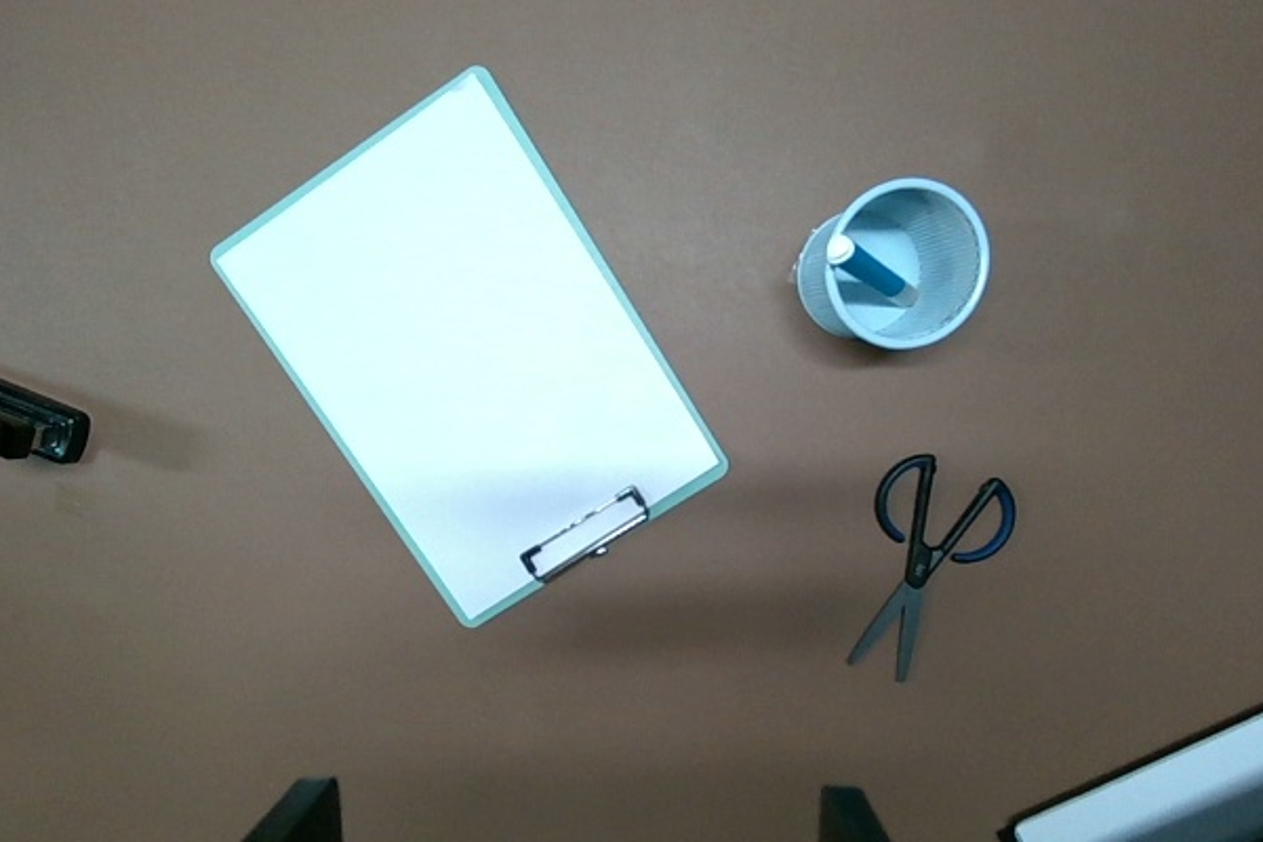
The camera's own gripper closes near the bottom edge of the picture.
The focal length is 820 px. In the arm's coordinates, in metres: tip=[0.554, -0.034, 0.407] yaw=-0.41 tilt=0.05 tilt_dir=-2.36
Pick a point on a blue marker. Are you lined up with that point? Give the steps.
Blue marker: pixel (872, 272)
Where the gripper would land: (630, 500)
Error right in the picture ≈ 0.143 m
Error up in the picture ≈ 0.141 m
Picture right, in the arm's axes = (cos(yaw), sin(yaw)) = (cos(-0.41), sin(-0.41)) = (0.917, -0.399)
Picture up, in the arm's axes = (-sin(yaw), cos(yaw)) = (0.399, 0.917)
Move = error right × picture right + error up × picture up = 0.143 × (0.917, -0.399) + 0.141 × (0.399, 0.917) = (0.187, 0.072) m
New position = tip + move = (0.554, -0.034) + (0.187, 0.072) = (0.741, 0.038) m
Length of the move = √(0.187² + 0.072²) = 0.200 m
Lined up (within 0.02 m)? 0.200 ≥ 0.02, so no
